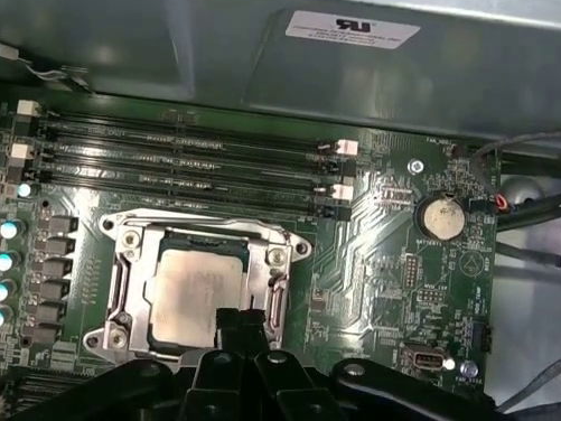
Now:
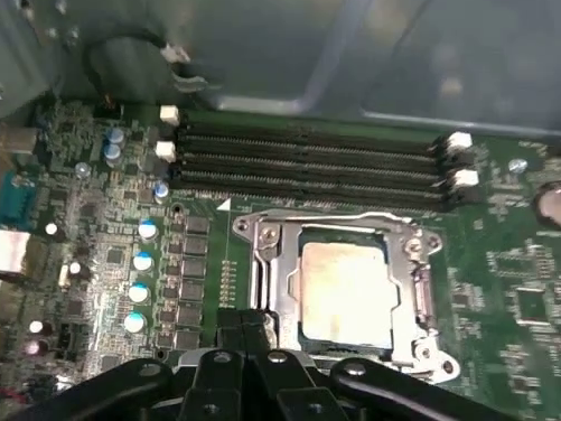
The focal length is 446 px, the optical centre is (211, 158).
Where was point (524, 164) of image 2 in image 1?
[421, 167]
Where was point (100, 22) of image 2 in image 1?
out of view
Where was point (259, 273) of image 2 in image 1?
[119, 275]
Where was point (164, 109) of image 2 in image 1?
[21, 104]
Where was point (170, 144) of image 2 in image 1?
[26, 146]
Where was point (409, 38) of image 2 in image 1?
[261, 67]
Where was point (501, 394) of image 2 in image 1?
hidden
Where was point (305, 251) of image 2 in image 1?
[164, 257]
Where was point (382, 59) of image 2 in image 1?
[243, 76]
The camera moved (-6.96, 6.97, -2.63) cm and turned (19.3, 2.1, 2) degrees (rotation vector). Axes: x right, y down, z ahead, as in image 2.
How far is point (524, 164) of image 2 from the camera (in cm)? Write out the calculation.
Match in image 1: (421, 167)
Lens distortion: small
Without the rotation = (421, 167) rotated by (-19.3, -2.1, -2) degrees = (417, 315)
Disparity in y = 315 - 164 = 151 px
Pixels from centre = 315 - 158 = 157 px
Depth = (focal length * move down - pixels from centre * move ahead) / disparity = (446 * 6.97 - 157 * (-2.63)) / 151 = (3108.62 - (-412.91)) / 151 = 3521.53 / 151 = 23.3 cm
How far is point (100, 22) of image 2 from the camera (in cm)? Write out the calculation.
Match in image 1: out of view, so can't triangulate
Depth by eye: about 18.7 cm
